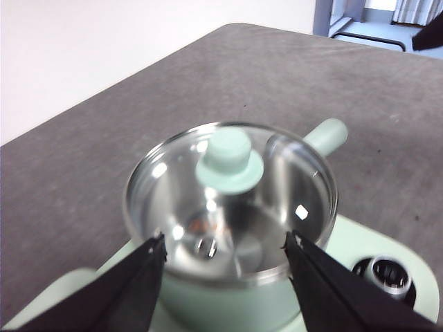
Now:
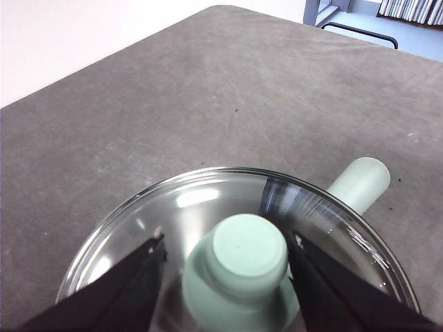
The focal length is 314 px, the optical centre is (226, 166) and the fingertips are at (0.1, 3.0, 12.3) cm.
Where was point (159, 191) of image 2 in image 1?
[184, 139]
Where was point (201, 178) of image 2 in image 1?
[210, 132]
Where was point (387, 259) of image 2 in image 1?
[323, 167]
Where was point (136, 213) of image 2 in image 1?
[172, 150]
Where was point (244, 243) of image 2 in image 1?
[227, 137]
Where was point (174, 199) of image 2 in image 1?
[193, 144]
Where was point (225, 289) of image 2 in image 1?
[218, 163]
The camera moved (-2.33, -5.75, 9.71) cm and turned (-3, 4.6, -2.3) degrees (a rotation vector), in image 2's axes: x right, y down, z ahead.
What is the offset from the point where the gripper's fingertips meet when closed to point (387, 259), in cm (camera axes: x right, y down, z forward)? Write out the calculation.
In image 1: (323, 167)
Lens distortion: small
Without the rotation = (323, 167) rotated by (3, -4.6, 2.3) degrees = (296, 154)
Shift in y = 154 − 259 = -105 px
Pixels from centre = 154 − 166 = -12 px
Depth = (focal length × move down − pixels from centre × move ahead) ÷ shift = (314 × (-5.75) − (-12) × 9.71) ÷ (-105) = (-1805.5 − (-116.52)) ÷ (-105) = -1688.98 ÷ (-105) = 16.1 cm
Right of the camera = (x − centre x) × depth ÷ focal length = (387 − 226) × 16.1 ÷ 314 = 8.3 cm
Down from the camera = (y − centre y) × depth ÷ focal length = (259 − 166) × 16.1 ÷ 314 = 4.8 cm
From the fingertips = (right, down, depth) − fingertips = (8.3, 4.8, 16.1) − (0.1, 3.0, 12.3) = (8.2, 1.8, 3.8) cm
Between the fingers? no
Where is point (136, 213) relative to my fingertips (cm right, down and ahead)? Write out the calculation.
In image 1: (172, 150)
Lens distortion: small
Without the rotation = (172, 150) rotated by (3, -4.6, 2.3) degrees = (146, 130)
Shift in y = 130 − 213 = -83 px
Pixels from centre = 130 − 166 = -36 px
Depth = (focal length × move down − pixels from centre × move ahead) ÷ shift = (314 × (-5.75) − (-36) × 9.71) ÷ (-83) = (-1805.5 − (-349.56)) ÷ (-83) = -1455.94 ÷ (-83) = 17.5 cm
Right of the camera = (x − centre x) × depth ÷ focal length = (136 − 226) × 17.5 ÷ 314 = -5.0 cm
Down from the camera = (y − centre y) × depth ÷ focal length = (213 − 166) × 17.5 ÷ 314 = 2.6 cm
From the fingertips = (right, down, depth) − fingertips = (-5.0, 2.6, 17.5) − (0.1, 3.0, 12.3) = (-5.1, -0.4, 5.2) cm
Between the fingers? no
